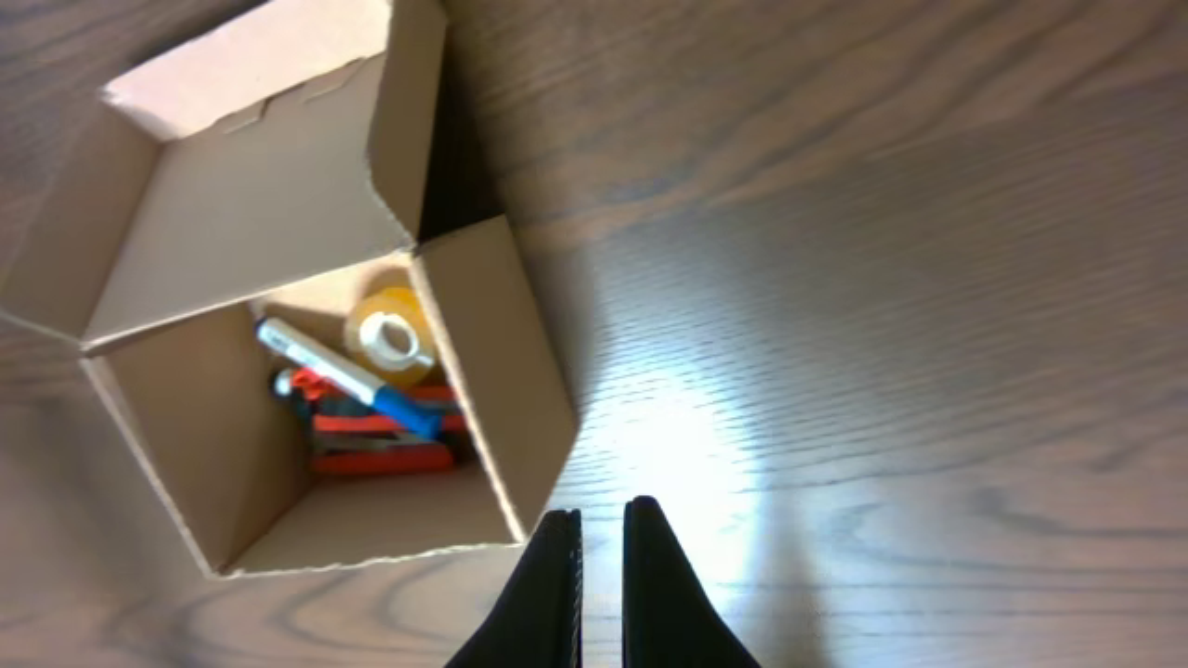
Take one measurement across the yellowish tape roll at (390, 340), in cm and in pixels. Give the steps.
Actual size ≈ 5.5 cm
Edges: (371, 297), (407, 386)
Size in pixels = √((407 - 371)² + (386 - 297)²) = 96 px
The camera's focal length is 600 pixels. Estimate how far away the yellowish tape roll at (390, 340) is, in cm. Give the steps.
Distance from the camera = focal length × actual size / size in pixels = 600 × 5.5 / 96 = 34.4 cm
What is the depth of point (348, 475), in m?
0.389
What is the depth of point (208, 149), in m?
0.326
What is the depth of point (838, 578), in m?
0.349
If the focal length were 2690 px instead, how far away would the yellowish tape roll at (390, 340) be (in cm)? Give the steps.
Distance from the camera = focal length × actual size / size in pixels = 2690 × 5.5 / 96 = 154.1 cm
